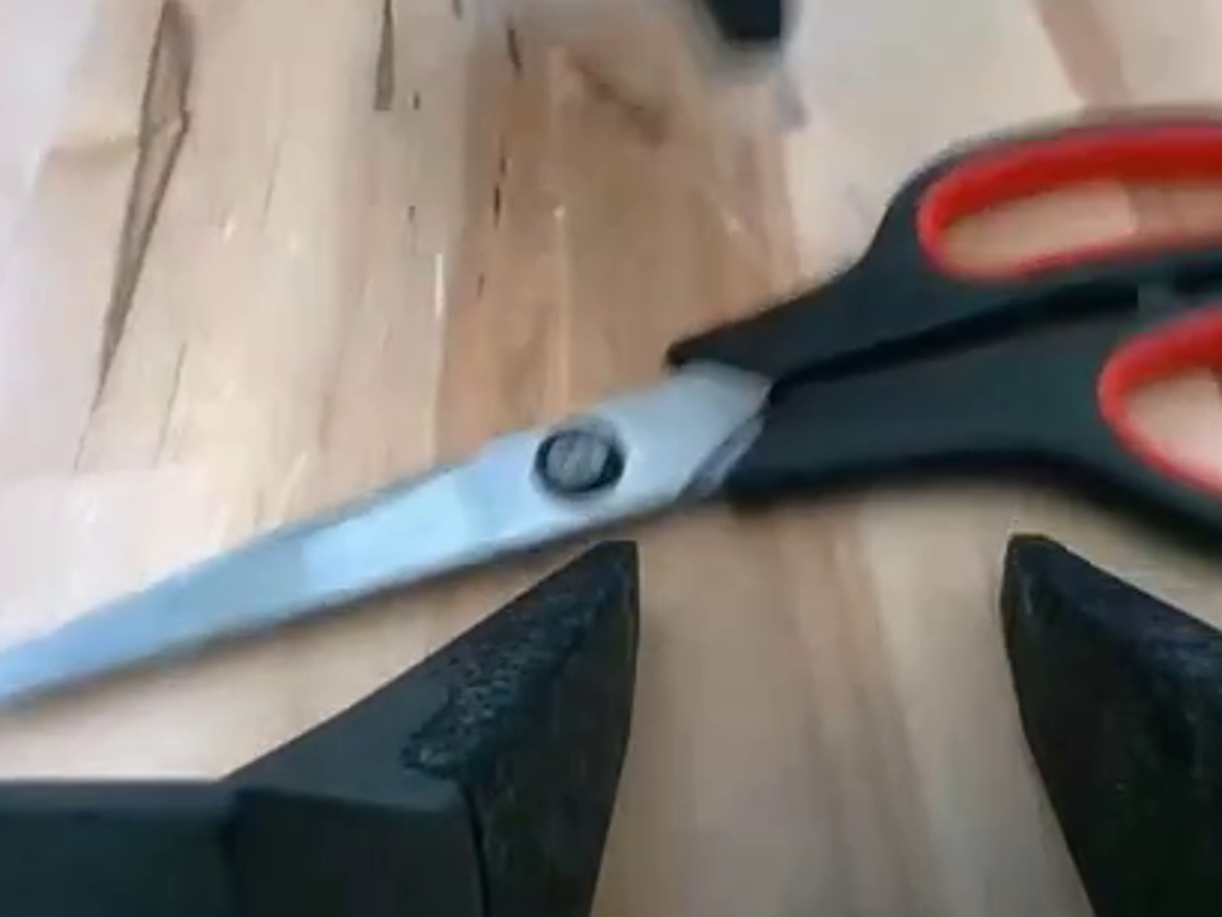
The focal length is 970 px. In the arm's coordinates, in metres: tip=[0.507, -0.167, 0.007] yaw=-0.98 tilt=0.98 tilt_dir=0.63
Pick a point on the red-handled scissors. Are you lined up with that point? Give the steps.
Red-handled scissors: at (942, 365)
Spot straight below the gripper: (828, 607)
Error right in the image ≈ 0.016 m
Error up in the image ≈ 0.029 m
Image right, in the arm's axes = (cos(yaw), sin(yaw)) = (cos(-0.98), sin(-0.98)) = (0.557, -0.830)
Image up, in the arm's axes = (-sin(yaw), cos(yaw)) = (0.830, 0.557)
Move = error right × image right + error up × image up = 0.016 × (0.557, -0.830) + 0.029 × (0.830, 0.557) = (0.033, 0.003) m
New position = tip + move = (0.507, -0.167) + (0.033, 0.003) = (0.540, -0.164) m
Distance to move = √(0.033² + 0.003²) = 0.033 m
Lined up (within 0.02 m)? 0.033 ≥ 0.02, so no
